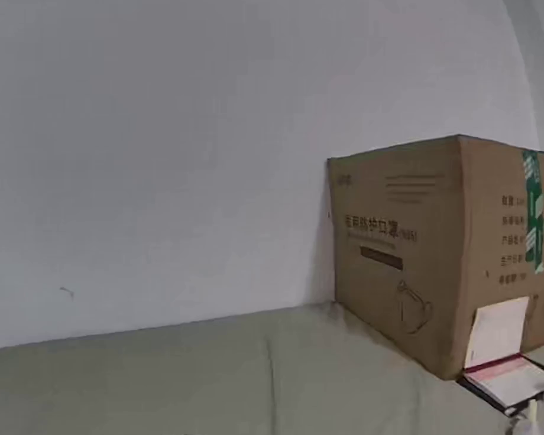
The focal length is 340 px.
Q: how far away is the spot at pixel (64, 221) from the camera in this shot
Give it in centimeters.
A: 92.8 centimeters
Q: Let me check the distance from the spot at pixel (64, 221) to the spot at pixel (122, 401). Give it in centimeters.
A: 63.7 centimeters
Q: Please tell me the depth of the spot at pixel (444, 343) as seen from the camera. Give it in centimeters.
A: 65.0 centimeters
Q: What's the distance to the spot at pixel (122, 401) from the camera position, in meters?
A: 0.565 meters
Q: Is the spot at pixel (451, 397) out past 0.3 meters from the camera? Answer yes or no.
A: Yes
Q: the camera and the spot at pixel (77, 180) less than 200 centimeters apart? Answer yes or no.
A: Yes
